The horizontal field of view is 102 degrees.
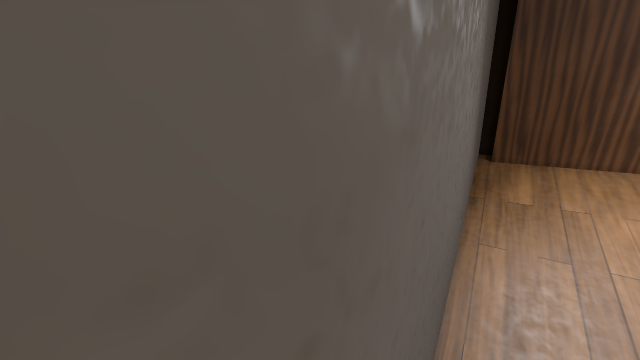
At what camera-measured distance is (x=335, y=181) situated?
15.0cm

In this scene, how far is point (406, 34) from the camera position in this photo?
221 millimetres

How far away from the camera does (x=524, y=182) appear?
1.841 meters

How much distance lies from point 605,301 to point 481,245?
0.487 metres

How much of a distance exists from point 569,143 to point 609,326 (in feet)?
4.233

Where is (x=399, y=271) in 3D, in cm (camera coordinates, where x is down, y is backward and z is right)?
(11.1, -31.7, 9.6)

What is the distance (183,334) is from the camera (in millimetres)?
81

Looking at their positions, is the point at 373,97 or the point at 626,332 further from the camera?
the point at 626,332

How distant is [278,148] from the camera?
10.6 centimetres

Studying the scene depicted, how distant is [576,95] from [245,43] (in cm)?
234.3

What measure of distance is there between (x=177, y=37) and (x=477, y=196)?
2.072 metres

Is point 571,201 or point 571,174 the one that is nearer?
point 571,201

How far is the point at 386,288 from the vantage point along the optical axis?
277 millimetres

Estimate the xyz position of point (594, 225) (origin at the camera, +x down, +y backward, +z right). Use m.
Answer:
(0.248, -1.429, 1.496)

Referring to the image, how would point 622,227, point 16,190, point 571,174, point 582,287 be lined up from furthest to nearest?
point 571,174 > point 622,227 > point 582,287 > point 16,190

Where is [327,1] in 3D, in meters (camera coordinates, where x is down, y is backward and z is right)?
(-0.082, -0.120, 0.003)

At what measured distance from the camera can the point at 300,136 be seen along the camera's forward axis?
0.117 m

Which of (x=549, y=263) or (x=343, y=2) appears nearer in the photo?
(x=343, y=2)

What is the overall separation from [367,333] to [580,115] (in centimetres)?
227.9

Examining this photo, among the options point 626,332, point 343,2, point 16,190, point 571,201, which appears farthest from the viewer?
point 571,201

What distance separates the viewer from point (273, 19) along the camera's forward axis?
0.310 feet

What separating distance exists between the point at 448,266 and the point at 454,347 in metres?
0.344

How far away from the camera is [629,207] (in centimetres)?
149.0
